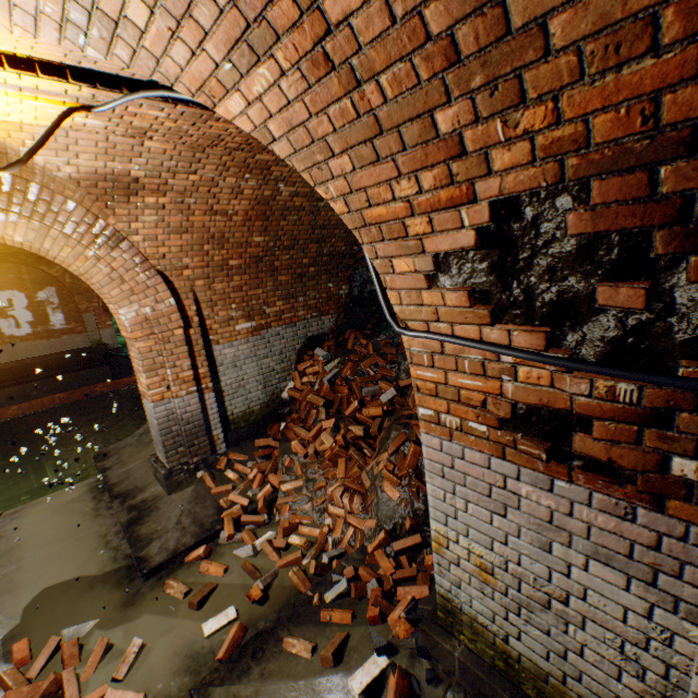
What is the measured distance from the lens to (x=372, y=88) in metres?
1.33

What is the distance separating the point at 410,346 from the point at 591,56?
1.40m

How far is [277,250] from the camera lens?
20.1 feet

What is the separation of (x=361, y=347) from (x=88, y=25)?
481 centimetres

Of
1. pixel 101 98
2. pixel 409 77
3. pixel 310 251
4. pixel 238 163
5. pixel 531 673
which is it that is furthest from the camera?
pixel 310 251

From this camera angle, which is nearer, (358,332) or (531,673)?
(531,673)

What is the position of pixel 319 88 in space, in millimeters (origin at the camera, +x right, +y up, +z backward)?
(-124, 1077, -1445)

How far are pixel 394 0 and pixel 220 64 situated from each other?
89 cm

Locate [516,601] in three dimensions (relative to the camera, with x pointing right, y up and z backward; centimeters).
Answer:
(98, -147, -203)

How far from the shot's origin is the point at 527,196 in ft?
4.17

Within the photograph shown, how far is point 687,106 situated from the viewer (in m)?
0.90

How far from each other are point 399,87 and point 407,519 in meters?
3.93

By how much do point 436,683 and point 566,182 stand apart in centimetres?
317

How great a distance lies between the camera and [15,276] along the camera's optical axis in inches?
583

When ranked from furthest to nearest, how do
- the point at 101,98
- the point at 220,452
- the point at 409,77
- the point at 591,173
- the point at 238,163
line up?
the point at 220,452
the point at 238,163
the point at 101,98
the point at 409,77
the point at 591,173

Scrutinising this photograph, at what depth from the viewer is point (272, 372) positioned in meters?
6.67

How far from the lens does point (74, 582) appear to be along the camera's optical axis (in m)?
4.24

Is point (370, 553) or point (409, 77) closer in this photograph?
point (409, 77)

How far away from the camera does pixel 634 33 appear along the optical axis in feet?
2.84

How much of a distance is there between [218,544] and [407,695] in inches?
120

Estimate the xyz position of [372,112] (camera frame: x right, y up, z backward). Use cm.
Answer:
(9, 95, -140)

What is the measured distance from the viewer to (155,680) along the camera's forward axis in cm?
310

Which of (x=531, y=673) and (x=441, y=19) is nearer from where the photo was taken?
(x=441, y=19)
